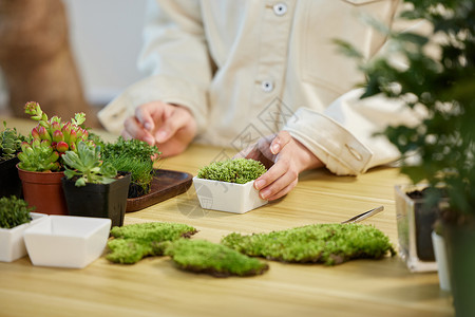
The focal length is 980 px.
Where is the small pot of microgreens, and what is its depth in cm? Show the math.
Location: (229, 185)
Edge pixels: (195, 189), (265, 171)
Span in the image = sqrt((265 - 195)^2 + (189 - 171)^2) = 72 px
Physical span: about 8.0 cm
Distance from the camera = focal length * physical span / span in the image = 980 * 8.0 / 72 = 108.9 cm
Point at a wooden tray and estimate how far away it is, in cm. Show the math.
Location: (162, 189)
Edge pixels: (126, 209), (189, 173)
Span in the image = sqrt((189 - 126)^2 + (209 - 173)^2) = 73 px
Physical span: about 8.6 cm
Distance from the camera = focal length * physical span / span in the image = 980 * 8.6 / 73 = 115.5 cm
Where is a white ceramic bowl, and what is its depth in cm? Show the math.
Location: (67, 241)
Edge pixels: (26, 246), (108, 235)
Span in the image = sqrt((108 - 26)^2 + (246 - 235)^2) = 83 px
Physical span: about 7.7 cm
Distance from the camera = focal length * physical span / span in the image = 980 * 7.7 / 83 = 90.9 cm
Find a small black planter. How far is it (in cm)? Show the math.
Location: (98, 199)
Edge pixels: (65, 198), (126, 200)
Span in the image = sqrt((126 - 65)^2 + (200 - 198)^2) = 61 px
Physical span: about 6.0 cm
Distance from the camera = focal length * physical span / span in the image = 980 * 6.0 / 61 = 96.4 cm
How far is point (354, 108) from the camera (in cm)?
129.0
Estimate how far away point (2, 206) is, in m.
0.94
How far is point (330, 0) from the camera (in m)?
1.38
